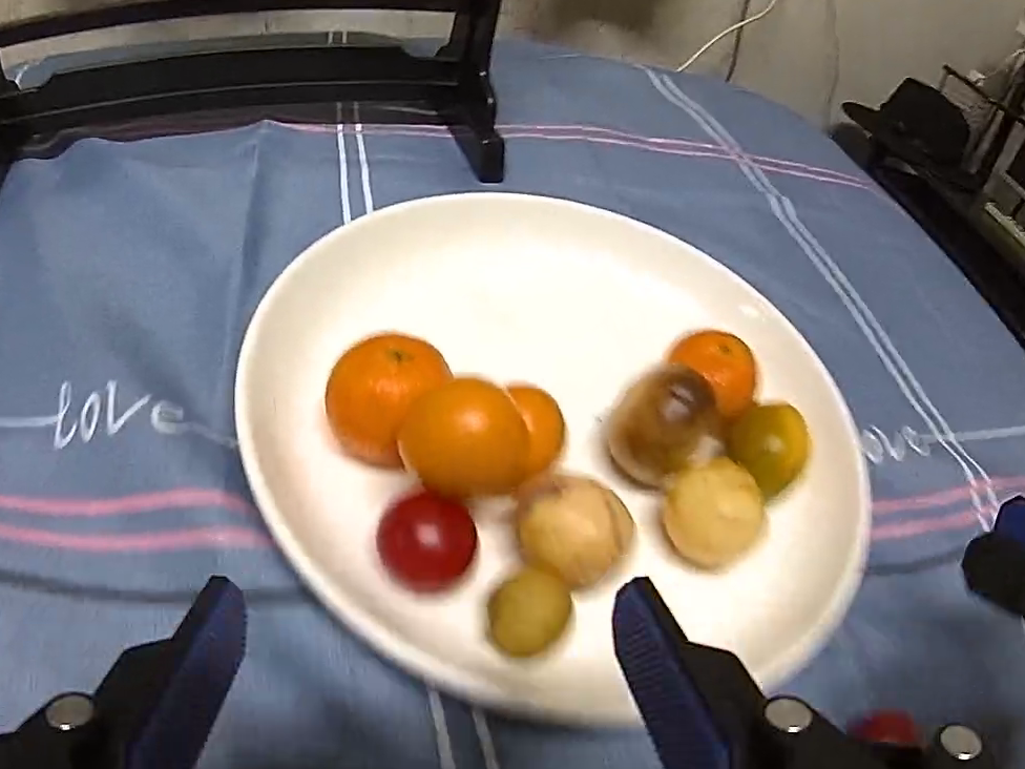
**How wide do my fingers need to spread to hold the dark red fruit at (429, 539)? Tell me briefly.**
I'd put it at 3.0 centimetres.

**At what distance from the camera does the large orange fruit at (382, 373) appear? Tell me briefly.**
21.3 centimetres or so.

